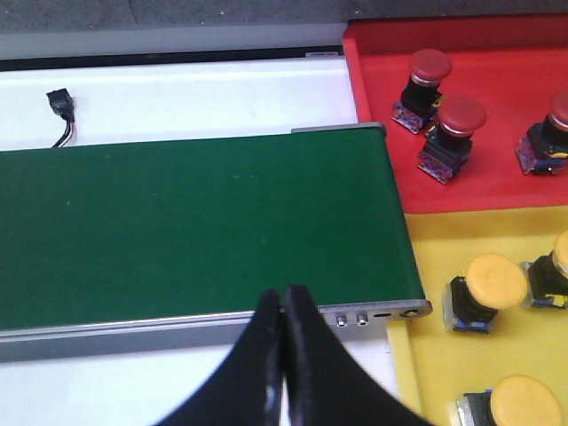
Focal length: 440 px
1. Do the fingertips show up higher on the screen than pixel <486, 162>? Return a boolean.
False.
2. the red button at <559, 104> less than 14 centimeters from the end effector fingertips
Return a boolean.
false
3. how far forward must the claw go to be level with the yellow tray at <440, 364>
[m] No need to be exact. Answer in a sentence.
Along the tool axis, the yellow tray at <440, 364> sits beyond the tool tip by 0.17 meters.
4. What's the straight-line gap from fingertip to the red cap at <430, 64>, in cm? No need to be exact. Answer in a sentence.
The straight-line distance between the gripper tips and the red cap at <430, 64> is 34 centimeters.
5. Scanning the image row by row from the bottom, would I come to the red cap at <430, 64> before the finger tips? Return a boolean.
False.
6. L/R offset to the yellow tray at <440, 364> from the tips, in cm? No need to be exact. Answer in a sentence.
Lining my fingers up with the yellow tray at <440, 364> takes a sideways move of 11 centimeters to the right.
